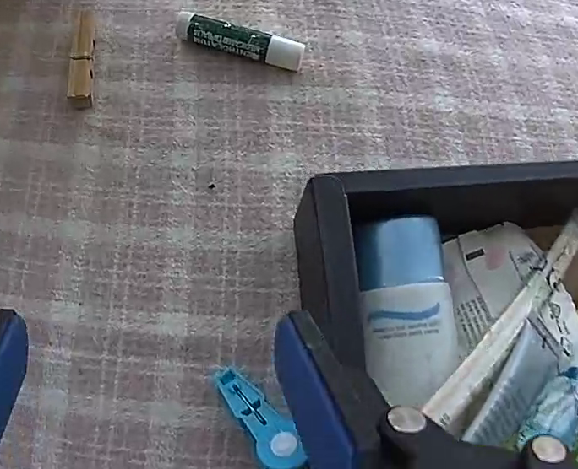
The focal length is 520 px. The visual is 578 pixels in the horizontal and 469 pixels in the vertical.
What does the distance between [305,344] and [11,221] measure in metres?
0.176

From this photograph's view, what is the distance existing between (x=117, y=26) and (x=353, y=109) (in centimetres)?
13.9

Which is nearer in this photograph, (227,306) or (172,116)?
(227,306)

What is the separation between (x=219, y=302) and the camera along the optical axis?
8.82 inches

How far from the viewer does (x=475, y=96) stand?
0.924 feet

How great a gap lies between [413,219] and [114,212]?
133 millimetres

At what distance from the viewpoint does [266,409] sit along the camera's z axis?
19.3cm

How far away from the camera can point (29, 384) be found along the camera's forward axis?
199 millimetres

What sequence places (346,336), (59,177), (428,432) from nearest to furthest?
(428,432), (346,336), (59,177)

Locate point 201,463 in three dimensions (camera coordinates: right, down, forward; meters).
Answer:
(-0.032, 0.096, 0.201)

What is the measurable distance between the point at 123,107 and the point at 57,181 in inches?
2.02

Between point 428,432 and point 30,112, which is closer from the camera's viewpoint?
point 428,432

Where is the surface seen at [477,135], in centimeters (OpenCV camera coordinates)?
(10.7, -5.1, 27.3)

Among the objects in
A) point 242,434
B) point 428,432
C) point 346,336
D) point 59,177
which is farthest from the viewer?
point 59,177

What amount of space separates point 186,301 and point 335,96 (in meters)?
0.131

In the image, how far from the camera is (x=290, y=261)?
23.4 centimetres

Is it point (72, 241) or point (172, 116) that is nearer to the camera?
point (72, 241)

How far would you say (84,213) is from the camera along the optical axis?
0.744ft

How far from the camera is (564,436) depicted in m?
0.179

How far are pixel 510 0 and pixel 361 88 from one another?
154 millimetres

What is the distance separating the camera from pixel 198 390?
0.211 m

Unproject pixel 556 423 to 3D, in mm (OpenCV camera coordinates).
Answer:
(114, 77, 184)

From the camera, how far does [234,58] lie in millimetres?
266
